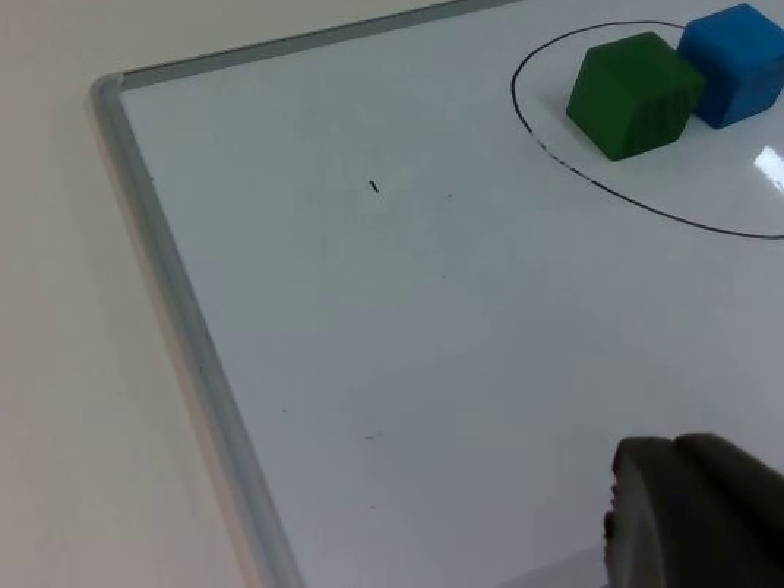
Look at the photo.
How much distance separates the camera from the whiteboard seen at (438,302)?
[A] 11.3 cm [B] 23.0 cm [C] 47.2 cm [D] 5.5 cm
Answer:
[C] 47.2 cm
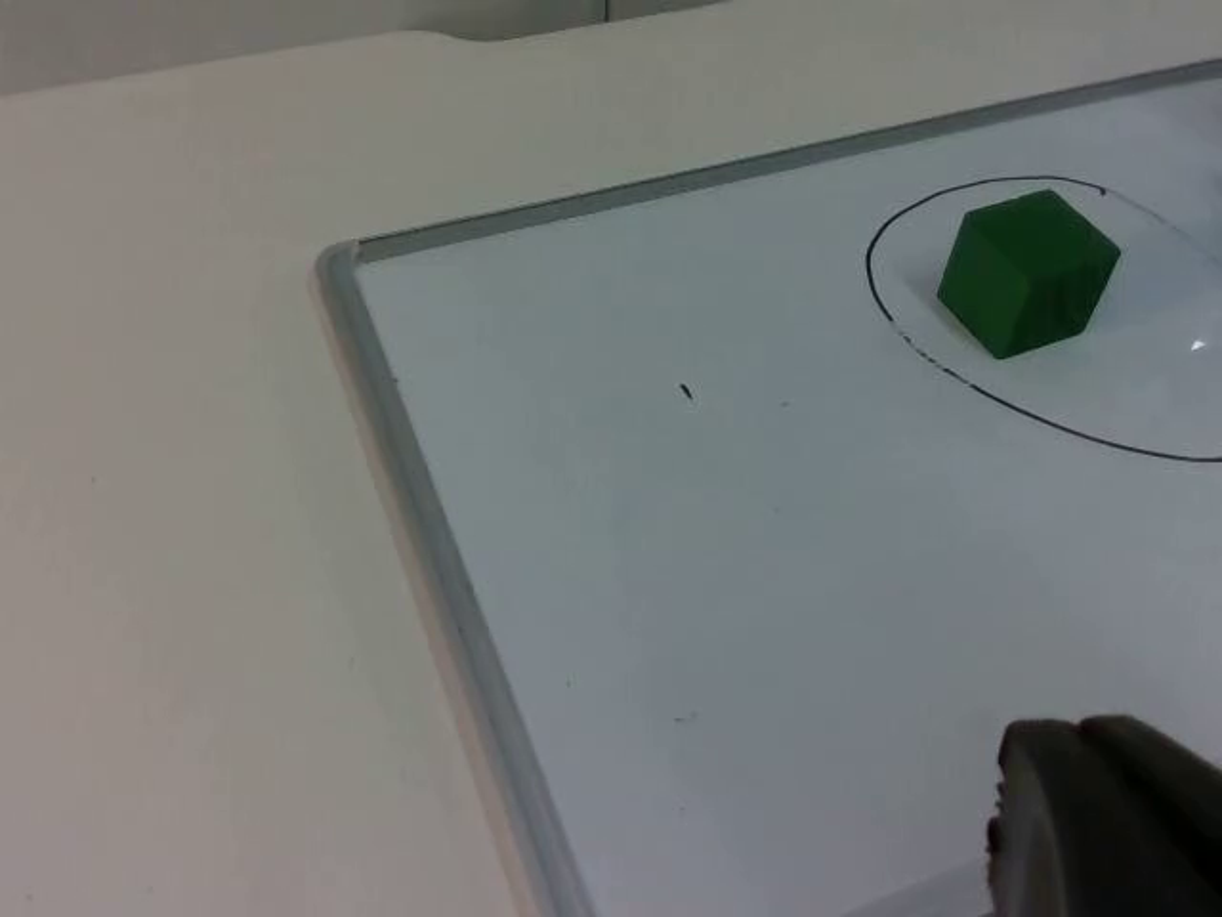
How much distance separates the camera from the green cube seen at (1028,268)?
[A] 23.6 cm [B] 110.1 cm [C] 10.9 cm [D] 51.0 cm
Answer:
[D] 51.0 cm
